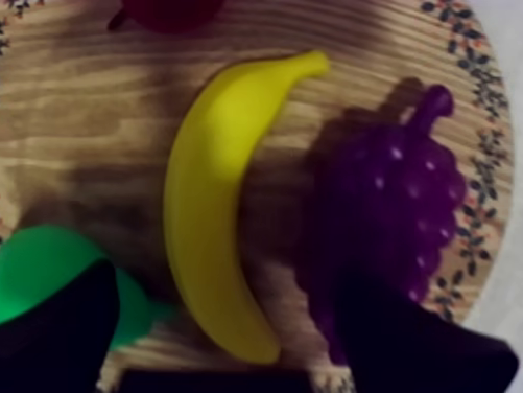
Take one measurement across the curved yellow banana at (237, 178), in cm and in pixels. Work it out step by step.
Real size ~ 12.2 cm
Edges: (210, 336), (258, 60)
Size in the image = sqrt((258 - 210)**2 + (336 - 60)**2) = 280 px
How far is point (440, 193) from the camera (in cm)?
14.0
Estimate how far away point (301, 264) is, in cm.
18.8
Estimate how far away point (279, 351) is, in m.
0.20
